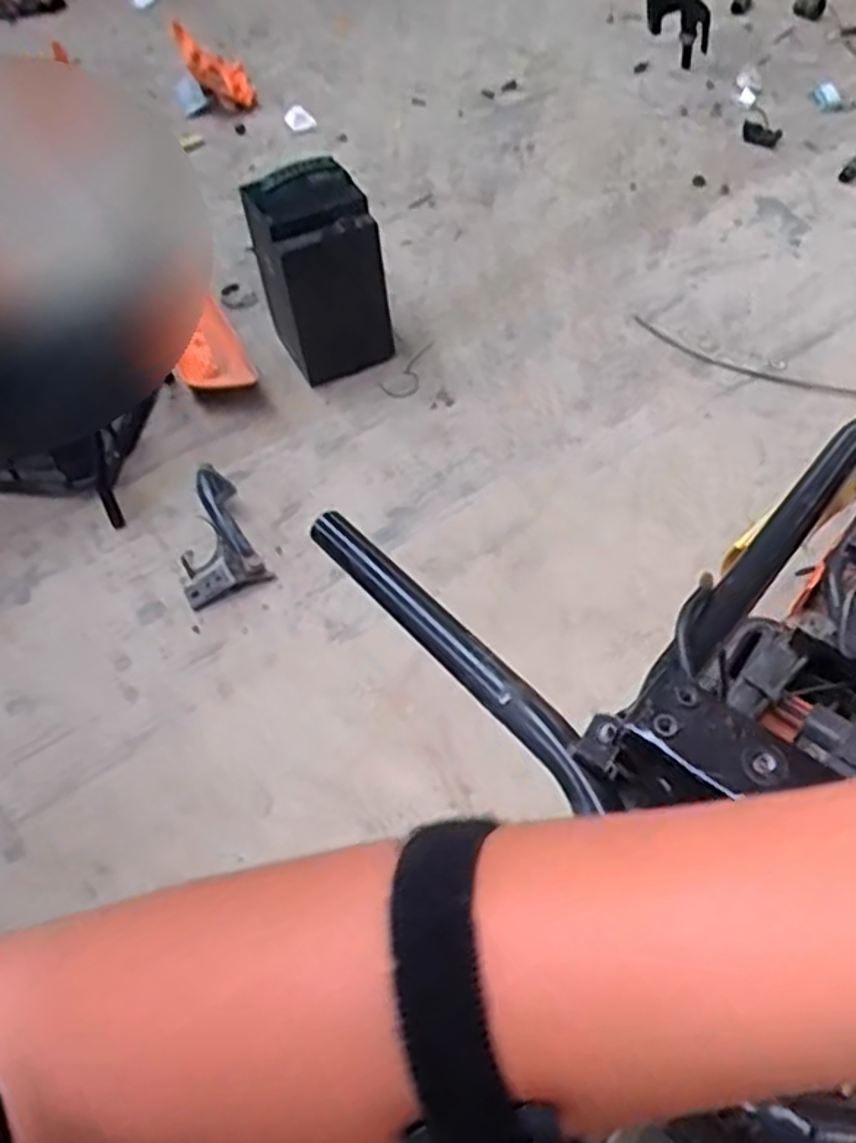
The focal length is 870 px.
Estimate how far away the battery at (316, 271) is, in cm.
136.6
